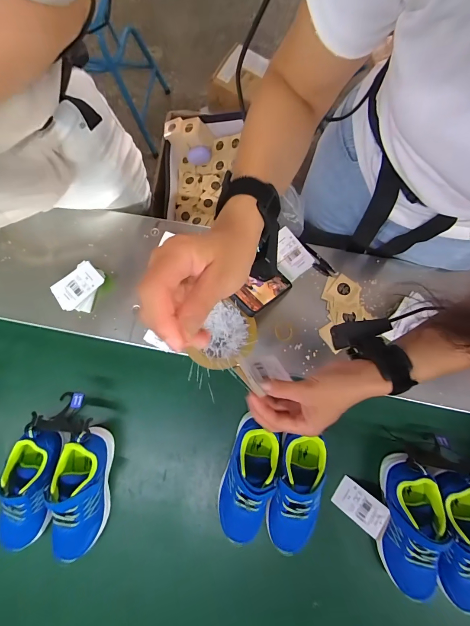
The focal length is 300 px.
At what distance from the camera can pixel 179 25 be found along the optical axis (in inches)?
58.52

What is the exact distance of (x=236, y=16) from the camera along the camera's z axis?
4.869 ft

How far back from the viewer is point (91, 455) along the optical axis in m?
0.483

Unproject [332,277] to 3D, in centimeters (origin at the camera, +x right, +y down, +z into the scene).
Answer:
(17.4, -6.3, 54.1)

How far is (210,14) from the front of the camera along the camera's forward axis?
1508 mm

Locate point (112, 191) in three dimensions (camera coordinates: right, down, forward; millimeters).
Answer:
(-220, -219, 544)

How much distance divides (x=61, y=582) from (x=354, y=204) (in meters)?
1.176

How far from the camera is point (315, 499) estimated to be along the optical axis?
0.450m

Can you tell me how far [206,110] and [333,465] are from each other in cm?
138.3

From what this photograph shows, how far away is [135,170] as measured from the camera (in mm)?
580

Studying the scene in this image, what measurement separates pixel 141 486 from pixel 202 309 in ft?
1.558

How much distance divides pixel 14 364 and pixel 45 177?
1.121 feet

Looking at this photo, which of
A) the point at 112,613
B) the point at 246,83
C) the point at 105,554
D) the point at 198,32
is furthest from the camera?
the point at 198,32

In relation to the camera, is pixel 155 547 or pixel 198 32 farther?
pixel 198 32

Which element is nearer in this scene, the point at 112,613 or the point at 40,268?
the point at 40,268

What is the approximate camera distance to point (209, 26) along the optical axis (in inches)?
58.52

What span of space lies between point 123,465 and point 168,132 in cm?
74.8

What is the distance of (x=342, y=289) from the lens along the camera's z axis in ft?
1.763

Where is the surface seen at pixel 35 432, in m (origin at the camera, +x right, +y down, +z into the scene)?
(-0.316, 0.189, 0.478)

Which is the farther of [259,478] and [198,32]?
[198,32]

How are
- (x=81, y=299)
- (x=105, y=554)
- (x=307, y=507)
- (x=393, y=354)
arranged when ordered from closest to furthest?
(x=393, y=354)
(x=307, y=507)
(x=81, y=299)
(x=105, y=554)

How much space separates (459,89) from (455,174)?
0.072 metres

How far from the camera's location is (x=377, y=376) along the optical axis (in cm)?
32.5
